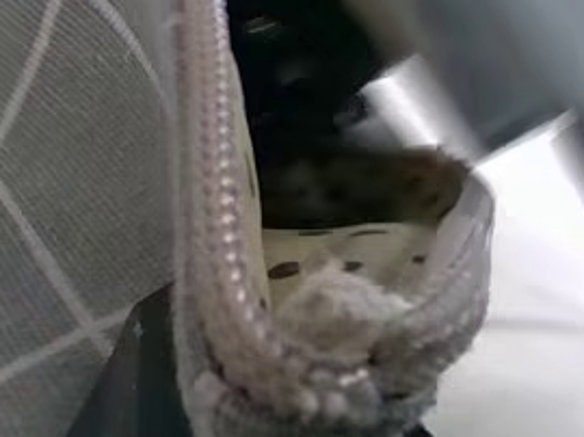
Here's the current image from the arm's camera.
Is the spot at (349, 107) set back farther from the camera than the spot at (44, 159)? yes
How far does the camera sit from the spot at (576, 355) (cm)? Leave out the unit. 33.7
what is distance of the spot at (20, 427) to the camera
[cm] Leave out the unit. 9.1
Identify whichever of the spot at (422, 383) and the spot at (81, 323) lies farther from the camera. spot at (81, 323)
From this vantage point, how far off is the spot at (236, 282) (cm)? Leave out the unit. 6.4
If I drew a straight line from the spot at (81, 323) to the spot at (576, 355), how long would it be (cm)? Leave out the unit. 27.8
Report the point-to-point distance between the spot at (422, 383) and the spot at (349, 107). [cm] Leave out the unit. 9.7
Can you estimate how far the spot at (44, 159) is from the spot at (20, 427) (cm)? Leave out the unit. 3.5
